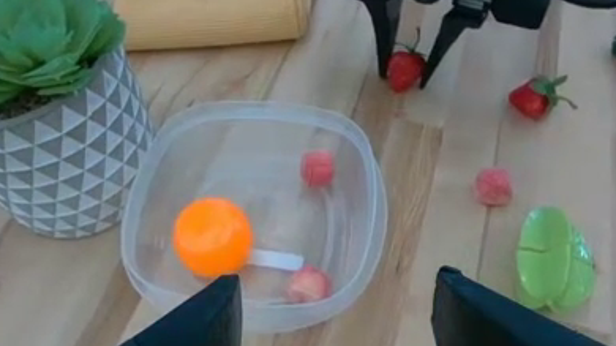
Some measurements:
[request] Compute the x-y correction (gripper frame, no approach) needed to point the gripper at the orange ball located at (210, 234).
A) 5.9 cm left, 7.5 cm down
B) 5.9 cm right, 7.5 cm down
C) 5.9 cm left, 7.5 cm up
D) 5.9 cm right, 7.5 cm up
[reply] A
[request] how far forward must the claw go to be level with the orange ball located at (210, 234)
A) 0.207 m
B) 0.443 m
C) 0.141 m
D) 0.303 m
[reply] A
